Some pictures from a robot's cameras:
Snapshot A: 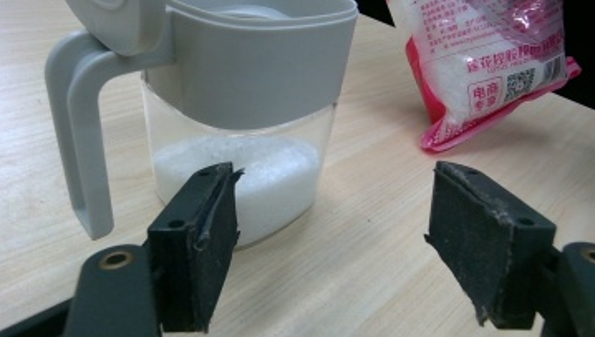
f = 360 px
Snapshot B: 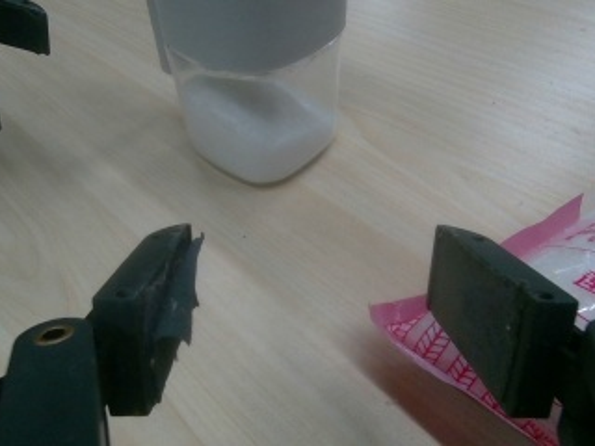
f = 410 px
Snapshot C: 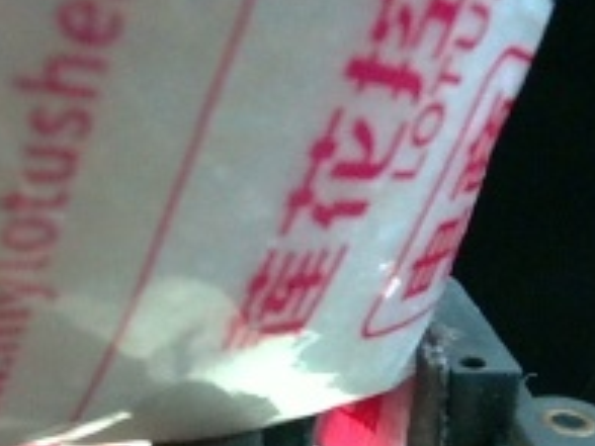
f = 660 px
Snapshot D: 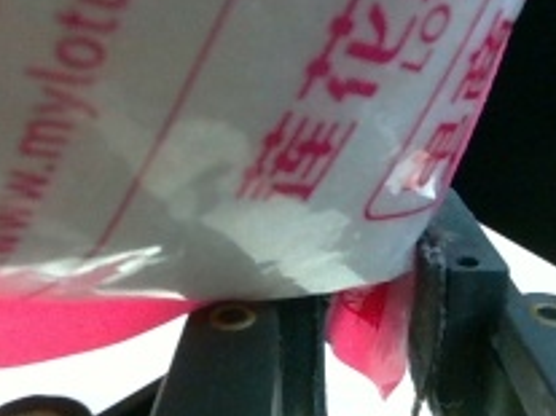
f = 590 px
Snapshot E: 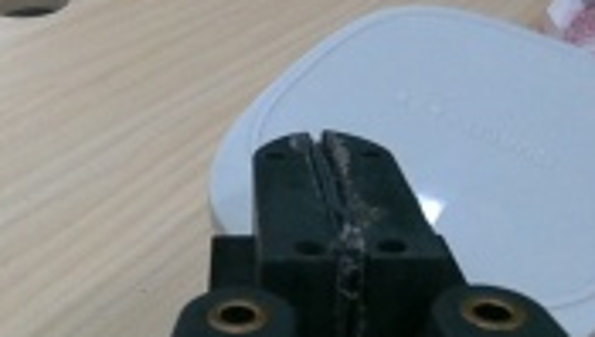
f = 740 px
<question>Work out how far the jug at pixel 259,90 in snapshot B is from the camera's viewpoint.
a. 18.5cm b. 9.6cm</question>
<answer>a</answer>
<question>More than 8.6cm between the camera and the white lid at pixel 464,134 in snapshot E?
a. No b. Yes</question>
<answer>b</answer>
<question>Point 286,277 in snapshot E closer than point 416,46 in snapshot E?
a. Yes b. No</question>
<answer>a</answer>
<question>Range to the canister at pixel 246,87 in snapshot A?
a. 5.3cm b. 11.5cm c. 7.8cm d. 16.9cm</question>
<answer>b</answer>
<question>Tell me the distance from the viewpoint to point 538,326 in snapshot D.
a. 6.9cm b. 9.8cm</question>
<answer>a</answer>
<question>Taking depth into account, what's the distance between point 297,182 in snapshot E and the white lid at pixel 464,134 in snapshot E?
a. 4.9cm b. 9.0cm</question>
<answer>a</answer>
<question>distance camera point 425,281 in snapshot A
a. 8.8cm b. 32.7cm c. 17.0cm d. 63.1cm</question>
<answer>c</answer>
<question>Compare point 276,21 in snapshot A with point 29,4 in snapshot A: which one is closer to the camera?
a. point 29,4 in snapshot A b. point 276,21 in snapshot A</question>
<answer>b</answer>
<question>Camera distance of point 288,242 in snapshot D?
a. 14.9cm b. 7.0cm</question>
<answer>b</answer>
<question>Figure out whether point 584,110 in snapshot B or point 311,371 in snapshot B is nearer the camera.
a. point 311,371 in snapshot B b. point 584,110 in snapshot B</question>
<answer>a</answer>
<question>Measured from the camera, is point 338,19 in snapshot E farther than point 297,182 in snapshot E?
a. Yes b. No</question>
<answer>a</answer>
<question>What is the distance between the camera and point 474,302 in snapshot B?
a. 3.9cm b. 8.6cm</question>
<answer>b</answer>
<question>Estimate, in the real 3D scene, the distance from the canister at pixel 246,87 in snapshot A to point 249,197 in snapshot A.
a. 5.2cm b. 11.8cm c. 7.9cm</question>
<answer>a</answer>
